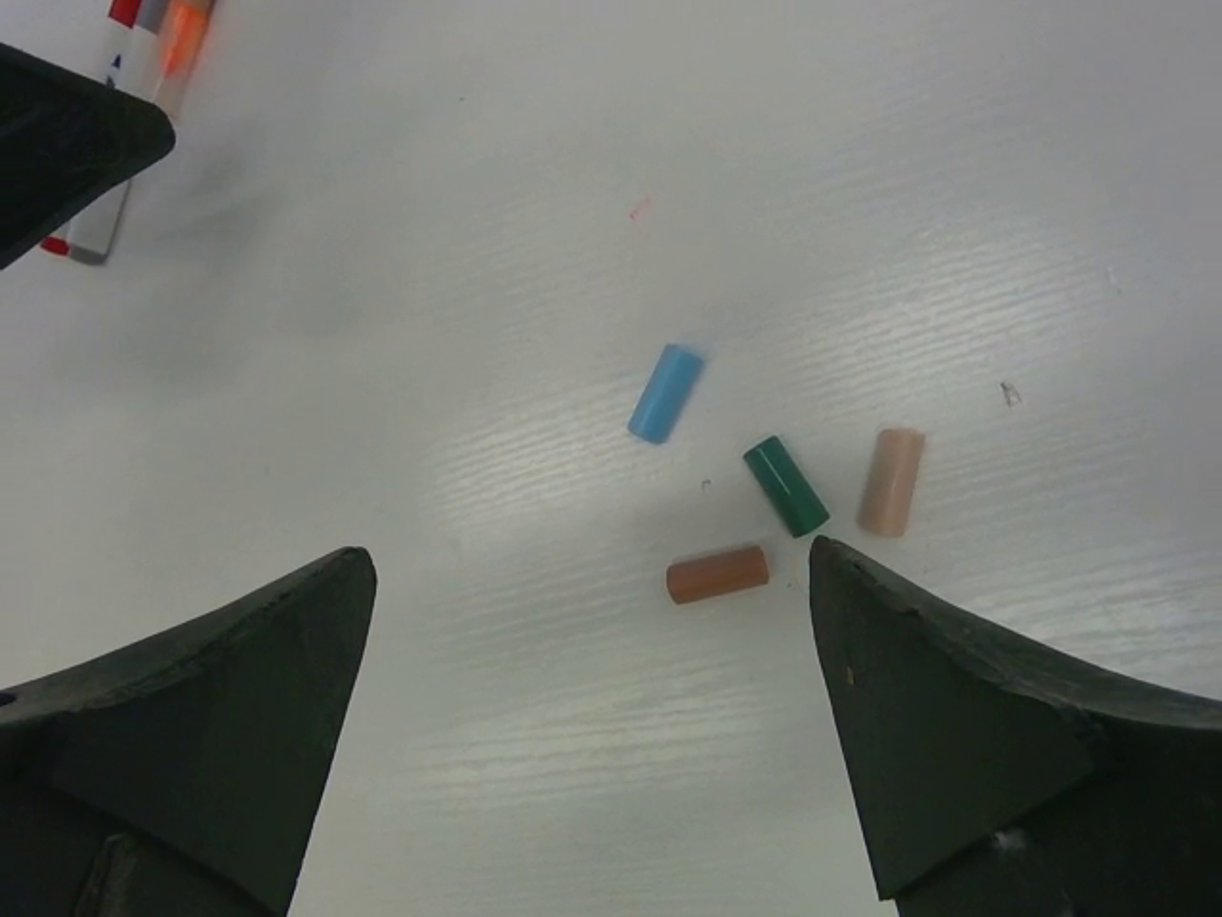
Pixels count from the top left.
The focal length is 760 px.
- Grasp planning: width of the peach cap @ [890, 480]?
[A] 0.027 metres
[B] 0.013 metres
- [B] 0.013 metres
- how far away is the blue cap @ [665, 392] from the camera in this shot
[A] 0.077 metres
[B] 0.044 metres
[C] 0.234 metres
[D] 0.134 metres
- [C] 0.234 metres
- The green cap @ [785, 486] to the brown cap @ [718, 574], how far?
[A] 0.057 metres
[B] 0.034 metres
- [B] 0.034 metres
